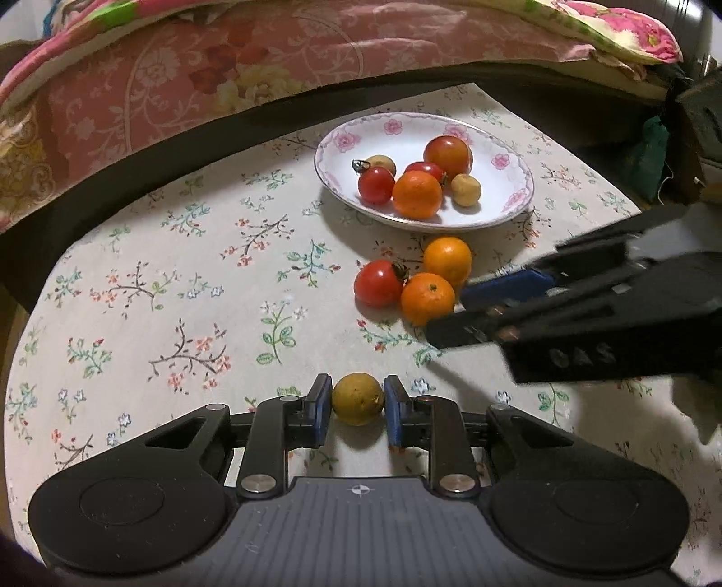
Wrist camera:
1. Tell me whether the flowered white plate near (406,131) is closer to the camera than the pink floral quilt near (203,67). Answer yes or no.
No
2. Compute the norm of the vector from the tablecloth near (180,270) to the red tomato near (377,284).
14.8 cm
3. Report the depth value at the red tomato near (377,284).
18.9 cm
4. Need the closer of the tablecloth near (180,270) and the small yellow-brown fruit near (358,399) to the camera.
The small yellow-brown fruit
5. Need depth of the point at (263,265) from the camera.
22.7 cm
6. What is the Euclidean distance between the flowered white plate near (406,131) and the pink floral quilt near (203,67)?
21.1 cm
